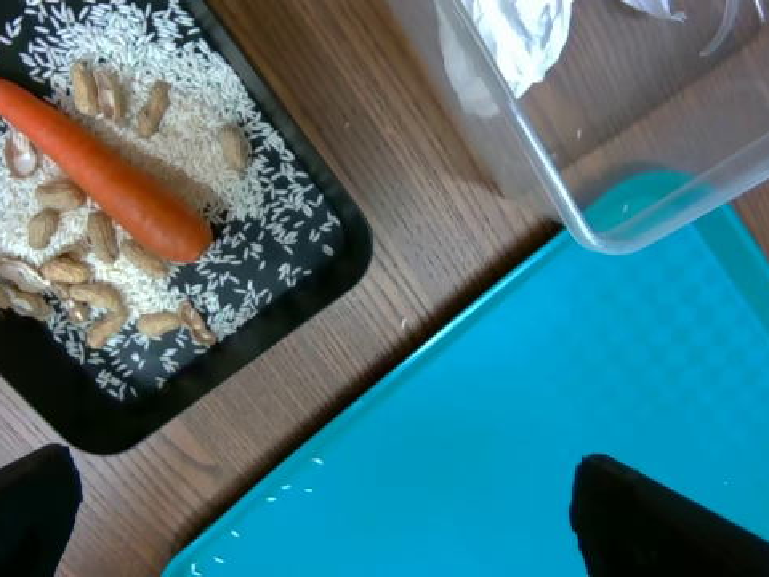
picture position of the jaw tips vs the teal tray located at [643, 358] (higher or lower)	lower
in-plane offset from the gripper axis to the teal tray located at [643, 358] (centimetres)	right: 19 and down: 10
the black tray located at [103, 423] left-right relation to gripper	left
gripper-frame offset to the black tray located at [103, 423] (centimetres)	left: 12, down: 12 and forward: 15
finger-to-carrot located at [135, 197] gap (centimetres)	19
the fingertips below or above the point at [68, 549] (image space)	above
